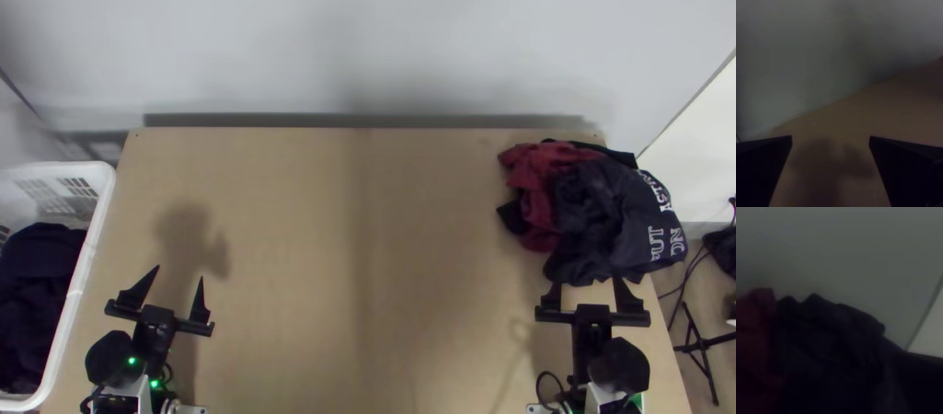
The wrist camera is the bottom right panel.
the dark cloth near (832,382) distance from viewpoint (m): 0.278
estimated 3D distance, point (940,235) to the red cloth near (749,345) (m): 0.676
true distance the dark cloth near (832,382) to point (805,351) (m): 0.051
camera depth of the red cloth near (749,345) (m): 0.276
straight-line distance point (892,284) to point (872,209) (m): 0.231
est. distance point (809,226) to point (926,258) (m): 0.374
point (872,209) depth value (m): 0.647
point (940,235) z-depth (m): 0.730
